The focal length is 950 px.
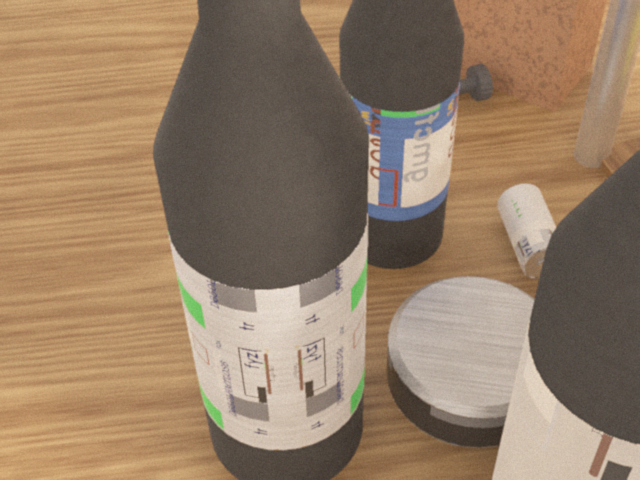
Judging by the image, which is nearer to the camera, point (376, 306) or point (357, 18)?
point (357, 18)

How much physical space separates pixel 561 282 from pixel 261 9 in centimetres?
11.9

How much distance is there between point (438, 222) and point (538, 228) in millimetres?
55

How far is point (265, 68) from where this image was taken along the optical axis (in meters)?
0.29

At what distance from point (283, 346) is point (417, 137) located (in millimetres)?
152

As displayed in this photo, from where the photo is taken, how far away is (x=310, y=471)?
433mm

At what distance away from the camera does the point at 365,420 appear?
1.539 ft

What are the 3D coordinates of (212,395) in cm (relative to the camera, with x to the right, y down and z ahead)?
(-4.6, 6.7, 40.5)

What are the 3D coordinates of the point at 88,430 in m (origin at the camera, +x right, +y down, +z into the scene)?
(-0.115, 0.094, 0.469)

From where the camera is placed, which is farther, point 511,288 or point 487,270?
point 487,270

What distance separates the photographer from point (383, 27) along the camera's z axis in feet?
1.40

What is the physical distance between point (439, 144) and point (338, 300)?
150 mm

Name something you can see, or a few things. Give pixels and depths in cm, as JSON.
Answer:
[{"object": "can", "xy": [458, 358], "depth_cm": 45.1}]

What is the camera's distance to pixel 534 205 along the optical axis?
531mm

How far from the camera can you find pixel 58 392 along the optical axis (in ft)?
1.59

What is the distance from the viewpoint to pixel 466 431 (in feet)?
1.45

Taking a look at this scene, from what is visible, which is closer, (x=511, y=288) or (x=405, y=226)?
(x=511, y=288)

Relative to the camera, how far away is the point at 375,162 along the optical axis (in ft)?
1.57
